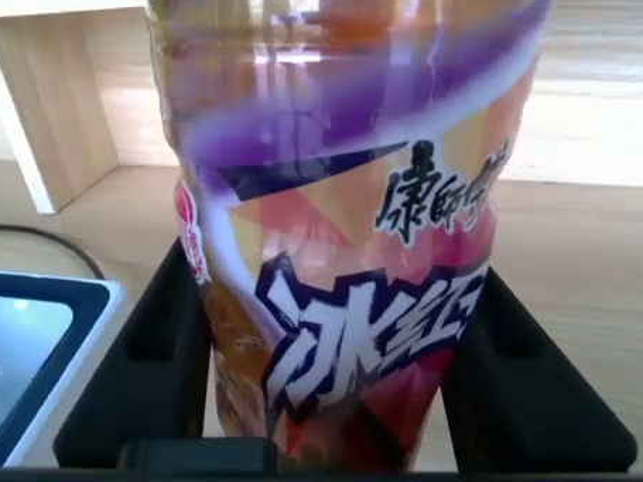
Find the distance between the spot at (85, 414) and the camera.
Somewhere near 6.7 centimeters.

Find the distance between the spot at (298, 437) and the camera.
Somewhere near 8.7 centimeters.

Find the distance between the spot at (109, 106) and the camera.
Somewhere near 39.0 centimeters.

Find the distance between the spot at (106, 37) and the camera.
Somewhere near 35.3 centimeters.

